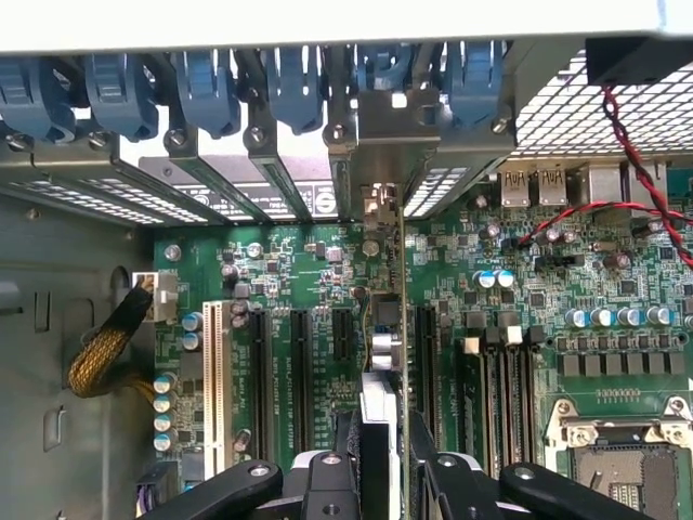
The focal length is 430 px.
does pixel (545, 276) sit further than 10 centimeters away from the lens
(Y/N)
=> Y
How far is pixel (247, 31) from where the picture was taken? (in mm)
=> 66 millimeters
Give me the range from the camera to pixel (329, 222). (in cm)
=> 21.8 centimeters
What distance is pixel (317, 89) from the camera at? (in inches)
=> 3.8 inches
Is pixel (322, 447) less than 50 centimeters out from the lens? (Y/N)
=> Y
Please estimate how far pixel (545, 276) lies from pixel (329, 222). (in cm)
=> 11.2 centimeters
